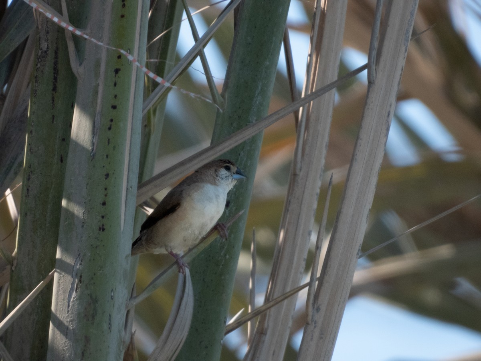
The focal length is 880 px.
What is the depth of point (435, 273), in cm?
68.4
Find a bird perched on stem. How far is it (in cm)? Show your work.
Pixel: (188, 211)
Edges: (132, 254), (235, 164)
Size in pixels = √((235 − 132)² + (254 − 164)²) = 137 px
True size ≈ 8.0 cm
Depth = focal length × true size ÷ size in pixels = 880 × 8.0 ÷ 137 = 51.4 cm
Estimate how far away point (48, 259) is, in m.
0.360
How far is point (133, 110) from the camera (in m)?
0.352
